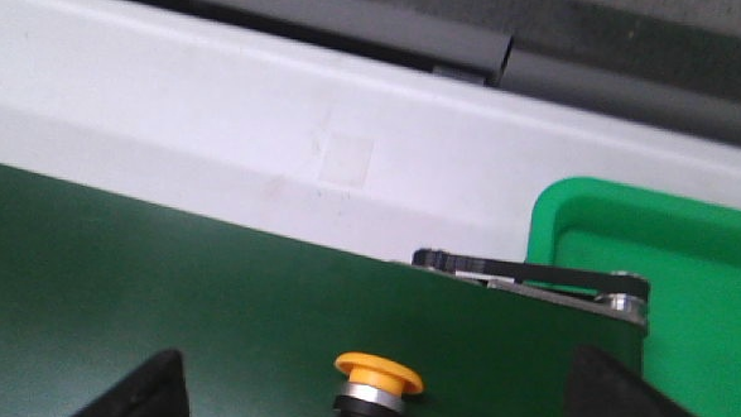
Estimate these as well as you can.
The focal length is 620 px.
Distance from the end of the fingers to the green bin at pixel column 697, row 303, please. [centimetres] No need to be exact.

32

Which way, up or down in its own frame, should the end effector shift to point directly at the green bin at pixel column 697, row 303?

down

